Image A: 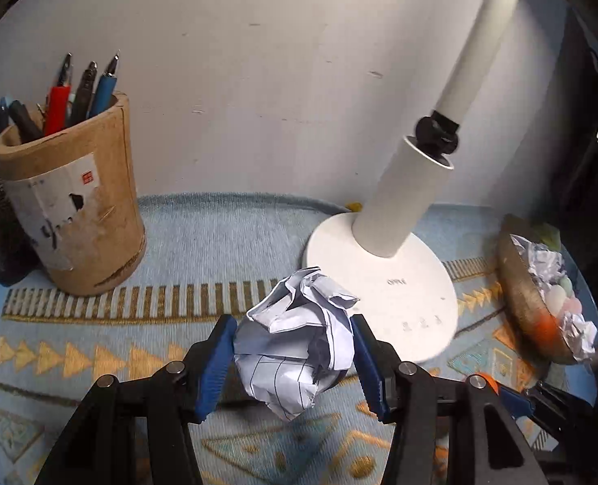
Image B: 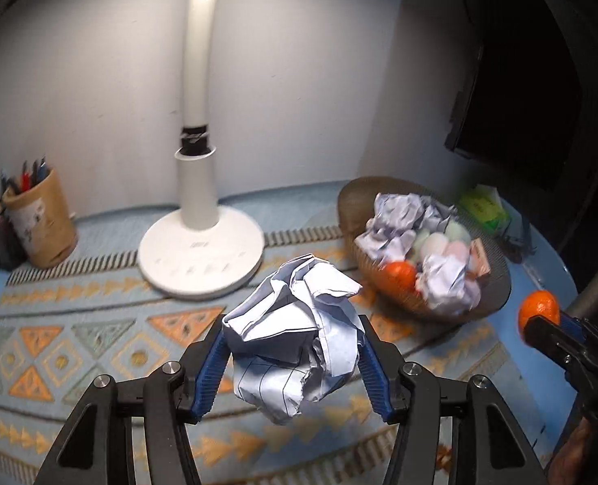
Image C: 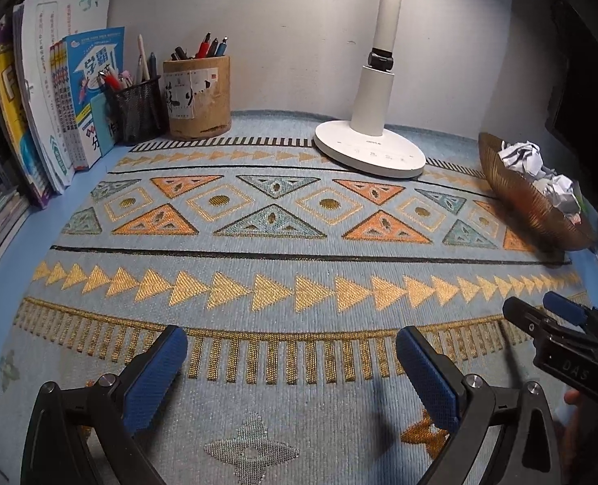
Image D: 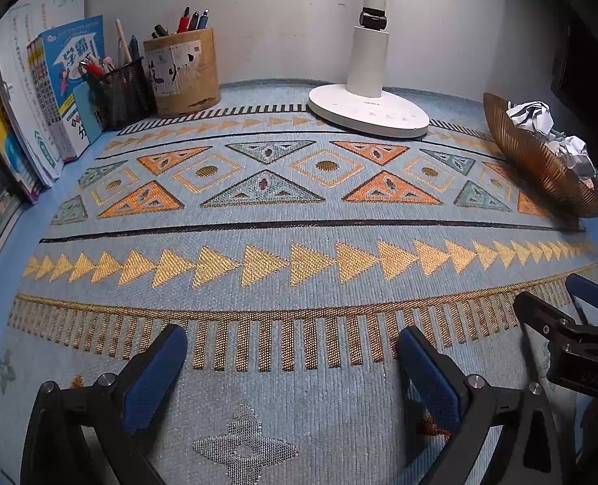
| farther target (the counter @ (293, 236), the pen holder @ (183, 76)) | pen holder |
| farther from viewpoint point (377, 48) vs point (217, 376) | point (377, 48) |
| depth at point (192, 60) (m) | 0.230 |
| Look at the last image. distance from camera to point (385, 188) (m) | 0.187 |
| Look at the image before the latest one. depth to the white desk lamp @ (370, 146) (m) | 0.300 |
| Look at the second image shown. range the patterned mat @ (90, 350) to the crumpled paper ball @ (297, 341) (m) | 0.235 |
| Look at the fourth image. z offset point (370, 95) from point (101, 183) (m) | 0.096 |
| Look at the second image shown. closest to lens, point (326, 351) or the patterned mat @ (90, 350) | point (326, 351) |
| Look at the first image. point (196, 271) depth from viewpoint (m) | 0.173 |
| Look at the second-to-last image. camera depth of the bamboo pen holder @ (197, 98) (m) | 0.272 |
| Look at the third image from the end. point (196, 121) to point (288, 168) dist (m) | 0.184 |
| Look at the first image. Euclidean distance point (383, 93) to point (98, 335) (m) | 0.311 |
